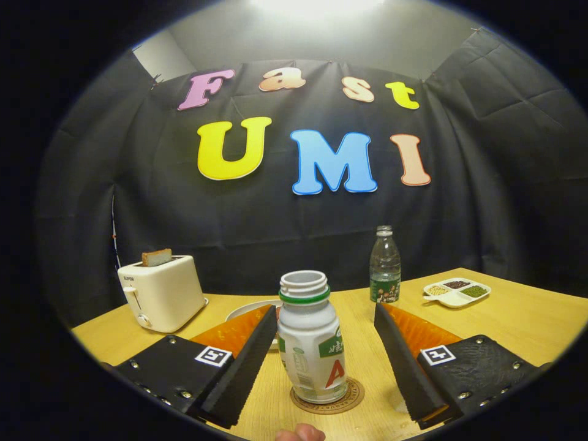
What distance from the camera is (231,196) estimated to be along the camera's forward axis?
701 millimetres

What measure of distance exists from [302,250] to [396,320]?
0.59 meters

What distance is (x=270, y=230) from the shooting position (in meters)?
0.70

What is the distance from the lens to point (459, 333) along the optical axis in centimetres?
20.1

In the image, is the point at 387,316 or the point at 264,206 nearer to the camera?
the point at 387,316

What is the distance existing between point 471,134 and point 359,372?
113.4 centimetres

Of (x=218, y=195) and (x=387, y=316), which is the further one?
(x=218, y=195)

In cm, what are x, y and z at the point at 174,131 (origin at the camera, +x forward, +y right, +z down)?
(70.9, -56.5, -45.5)

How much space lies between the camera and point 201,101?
2.410ft

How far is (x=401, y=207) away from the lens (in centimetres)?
71.1

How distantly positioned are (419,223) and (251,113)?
35.13 inches

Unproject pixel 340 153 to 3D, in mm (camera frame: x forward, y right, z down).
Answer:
(726, 172, -301)

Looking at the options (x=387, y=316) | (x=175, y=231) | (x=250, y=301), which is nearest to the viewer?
(x=387, y=316)

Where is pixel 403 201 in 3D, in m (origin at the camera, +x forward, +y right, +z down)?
(0.713, 0.431, -0.090)

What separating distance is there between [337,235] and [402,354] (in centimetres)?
64.2

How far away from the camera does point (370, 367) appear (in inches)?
7.53

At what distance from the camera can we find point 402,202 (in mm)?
713

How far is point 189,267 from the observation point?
422 mm

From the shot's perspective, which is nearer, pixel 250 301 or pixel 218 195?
pixel 250 301

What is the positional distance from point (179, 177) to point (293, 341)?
0.79 metres

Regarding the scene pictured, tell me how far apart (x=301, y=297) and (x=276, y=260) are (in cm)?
56.8

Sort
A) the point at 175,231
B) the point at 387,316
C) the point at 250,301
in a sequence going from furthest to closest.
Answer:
the point at 175,231, the point at 250,301, the point at 387,316

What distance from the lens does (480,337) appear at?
4.8 centimetres
